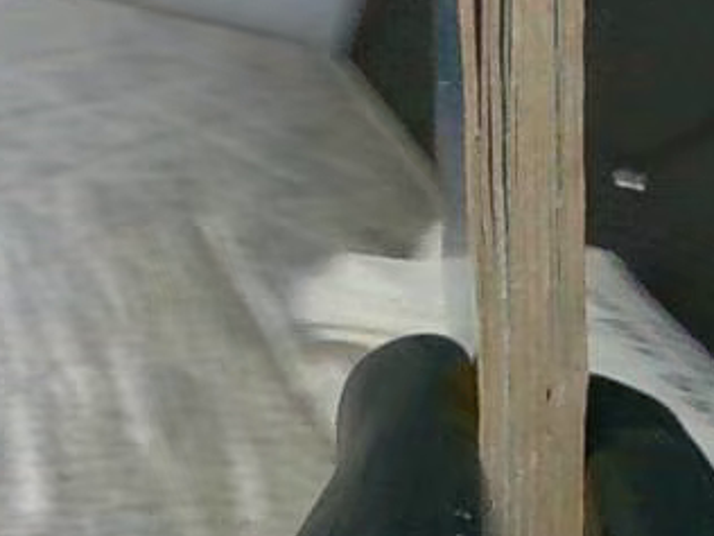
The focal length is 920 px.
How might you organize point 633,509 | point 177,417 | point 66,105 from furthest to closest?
point 66,105 → point 177,417 → point 633,509

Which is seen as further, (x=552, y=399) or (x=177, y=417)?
(x=177, y=417)

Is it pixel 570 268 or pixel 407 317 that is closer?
pixel 570 268

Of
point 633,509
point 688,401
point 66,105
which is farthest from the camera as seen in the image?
point 66,105

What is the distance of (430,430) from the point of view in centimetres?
7.1

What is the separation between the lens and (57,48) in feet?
3.624

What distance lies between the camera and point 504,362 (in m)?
0.069

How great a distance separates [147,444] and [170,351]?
0.104 meters

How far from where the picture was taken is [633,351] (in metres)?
0.601

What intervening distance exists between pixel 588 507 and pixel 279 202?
0.917 m

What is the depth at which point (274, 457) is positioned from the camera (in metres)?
0.651

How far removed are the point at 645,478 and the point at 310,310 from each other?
2.021 ft

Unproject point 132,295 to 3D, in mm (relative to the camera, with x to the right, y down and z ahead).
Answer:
(-180, 23, 757)

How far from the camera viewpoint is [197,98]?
1.123 m

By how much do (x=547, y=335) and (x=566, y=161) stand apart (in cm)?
1.4

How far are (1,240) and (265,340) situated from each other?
223 mm

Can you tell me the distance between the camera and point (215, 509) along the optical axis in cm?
59.2

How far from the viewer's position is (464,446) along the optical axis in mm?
69

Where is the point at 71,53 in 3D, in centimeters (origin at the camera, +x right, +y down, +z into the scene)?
(-32.7, -24.6, 110.8)

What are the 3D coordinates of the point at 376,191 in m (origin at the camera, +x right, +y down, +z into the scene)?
(0.023, -0.088, 1.073)

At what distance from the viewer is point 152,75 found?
44.50 inches

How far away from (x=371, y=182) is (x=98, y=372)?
19.57 inches

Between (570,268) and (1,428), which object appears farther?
(1,428)
